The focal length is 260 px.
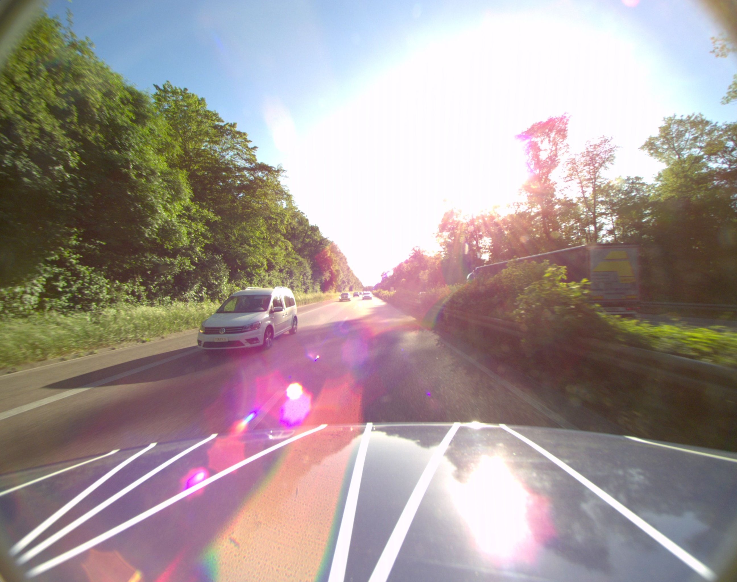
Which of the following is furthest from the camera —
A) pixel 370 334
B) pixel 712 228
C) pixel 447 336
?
pixel 712 228

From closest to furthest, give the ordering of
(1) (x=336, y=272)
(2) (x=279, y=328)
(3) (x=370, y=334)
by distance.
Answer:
1. (2) (x=279, y=328)
2. (3) (x=370, y=334)
3. (1) (x=336, y=272)

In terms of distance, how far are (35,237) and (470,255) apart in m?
60.6

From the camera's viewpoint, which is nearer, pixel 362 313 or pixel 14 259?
pixel 14 259

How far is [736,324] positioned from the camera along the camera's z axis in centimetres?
1232

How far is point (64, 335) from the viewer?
7.31m

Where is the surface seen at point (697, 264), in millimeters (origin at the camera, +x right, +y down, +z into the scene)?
(20798, -1824, 16406)

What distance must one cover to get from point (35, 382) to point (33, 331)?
2620mm

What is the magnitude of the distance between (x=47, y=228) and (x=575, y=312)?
14326mm

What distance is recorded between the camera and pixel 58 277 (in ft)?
32.2

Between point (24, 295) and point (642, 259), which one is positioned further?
point (642, 259)

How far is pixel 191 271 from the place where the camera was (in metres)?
16.7

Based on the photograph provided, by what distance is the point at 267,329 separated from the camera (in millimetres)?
7285

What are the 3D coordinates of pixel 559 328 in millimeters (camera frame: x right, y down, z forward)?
(2863, 525, 3904)

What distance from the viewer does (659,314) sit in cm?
1129

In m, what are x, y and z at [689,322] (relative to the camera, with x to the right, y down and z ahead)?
(16.22, 1.48, 13.14)

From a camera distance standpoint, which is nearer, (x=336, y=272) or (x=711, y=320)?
(x=711, y=320)

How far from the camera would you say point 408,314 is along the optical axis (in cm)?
1770

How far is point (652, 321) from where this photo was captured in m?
11.3

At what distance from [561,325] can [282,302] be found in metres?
7.77

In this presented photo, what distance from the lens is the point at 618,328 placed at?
13.6 ft

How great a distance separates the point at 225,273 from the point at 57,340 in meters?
15.0

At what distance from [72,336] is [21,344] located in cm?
119
